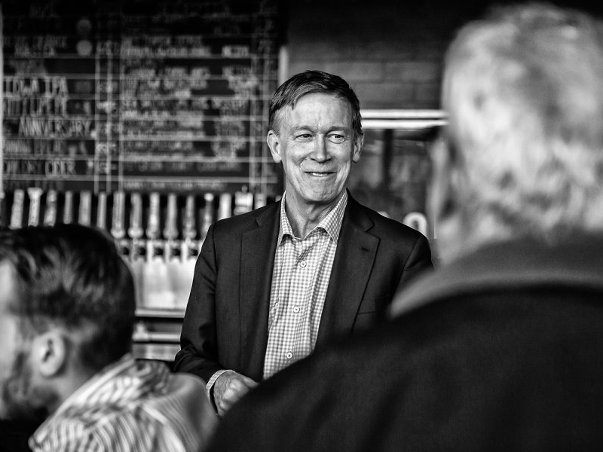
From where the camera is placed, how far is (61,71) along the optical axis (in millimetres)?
4495

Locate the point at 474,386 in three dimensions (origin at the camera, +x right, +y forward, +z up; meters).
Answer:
(0.15, 0.69, -0.14)

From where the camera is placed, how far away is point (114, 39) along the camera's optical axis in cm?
448

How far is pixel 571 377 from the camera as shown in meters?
0.67

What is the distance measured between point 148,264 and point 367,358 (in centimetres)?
356

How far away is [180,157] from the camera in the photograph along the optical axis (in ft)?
14.5

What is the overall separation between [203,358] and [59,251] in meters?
0.84

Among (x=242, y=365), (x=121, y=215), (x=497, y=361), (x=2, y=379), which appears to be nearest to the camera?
(x=497, y=361)

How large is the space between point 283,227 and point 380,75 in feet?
8.04

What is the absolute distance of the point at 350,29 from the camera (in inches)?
174

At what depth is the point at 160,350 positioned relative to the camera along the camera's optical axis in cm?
419

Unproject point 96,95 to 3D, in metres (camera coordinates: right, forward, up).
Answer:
(-1.14, 4.46, 0.73)

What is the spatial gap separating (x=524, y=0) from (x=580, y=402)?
11.8 feet

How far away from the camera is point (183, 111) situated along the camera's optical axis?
14.5 ft

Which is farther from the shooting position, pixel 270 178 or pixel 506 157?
pixel 270 178

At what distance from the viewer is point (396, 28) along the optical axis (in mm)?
4385

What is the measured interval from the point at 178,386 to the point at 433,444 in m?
0.69

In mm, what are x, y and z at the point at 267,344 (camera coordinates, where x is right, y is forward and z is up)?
(-86, 2004, -296)

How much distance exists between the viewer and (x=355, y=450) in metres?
0.71

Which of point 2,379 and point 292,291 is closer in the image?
point 2,379

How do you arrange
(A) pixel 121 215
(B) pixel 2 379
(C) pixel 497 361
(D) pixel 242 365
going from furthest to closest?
1. (A) pixel 121 215
2. (D) pixel 242 365
3. (B) pixel 2 379
4. (C) pixel 497 361

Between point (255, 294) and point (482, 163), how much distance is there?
1.31 metres

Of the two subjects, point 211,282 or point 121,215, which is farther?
point 121,215
